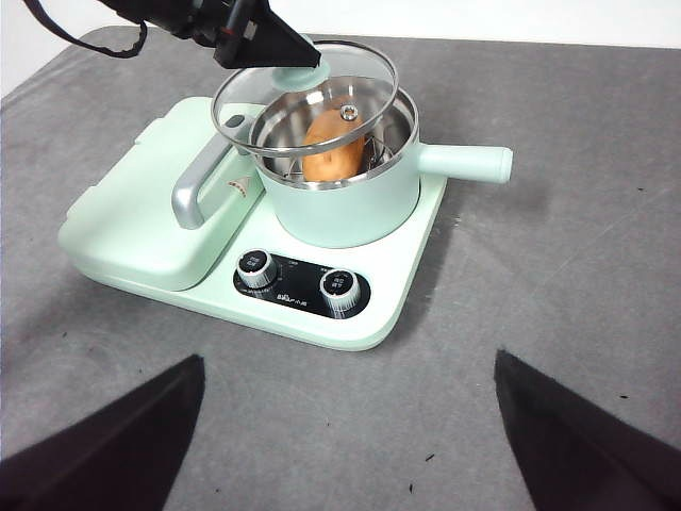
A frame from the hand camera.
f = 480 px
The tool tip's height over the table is 29.0 cm.
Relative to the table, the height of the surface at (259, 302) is 5.5 cm.
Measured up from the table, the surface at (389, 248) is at 5.5 cm.
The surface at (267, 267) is 7.5 cm above the table.
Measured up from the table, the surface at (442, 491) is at 0.0 cm.
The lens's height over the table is 40.3 cm.
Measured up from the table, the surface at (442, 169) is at 10.8 cm.
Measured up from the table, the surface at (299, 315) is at 5.4 cm.
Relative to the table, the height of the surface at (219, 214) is 8.6 cm.
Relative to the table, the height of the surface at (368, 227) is 7.8 cm.
